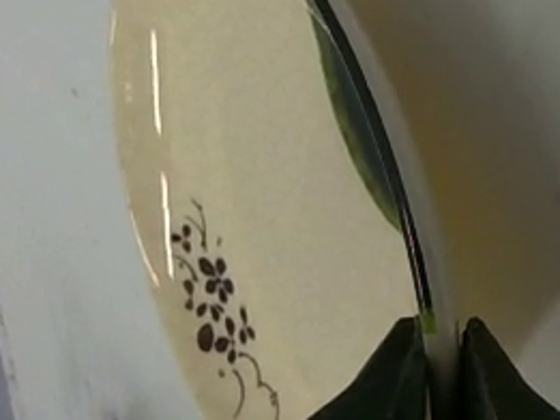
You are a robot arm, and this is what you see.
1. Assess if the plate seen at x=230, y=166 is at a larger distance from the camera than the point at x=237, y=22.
yep
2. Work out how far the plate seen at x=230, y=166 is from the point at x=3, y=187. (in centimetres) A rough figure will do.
Roughly 22 cm in a straight line.
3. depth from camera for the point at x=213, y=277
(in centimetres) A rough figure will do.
23 cm, roughly.
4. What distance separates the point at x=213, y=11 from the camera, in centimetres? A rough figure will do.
I'd say 18 cm.
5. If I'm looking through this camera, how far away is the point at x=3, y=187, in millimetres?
It's roughly 404 mm from the lens.
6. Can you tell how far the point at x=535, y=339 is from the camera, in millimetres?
It's roughly 153 mm from the lens.
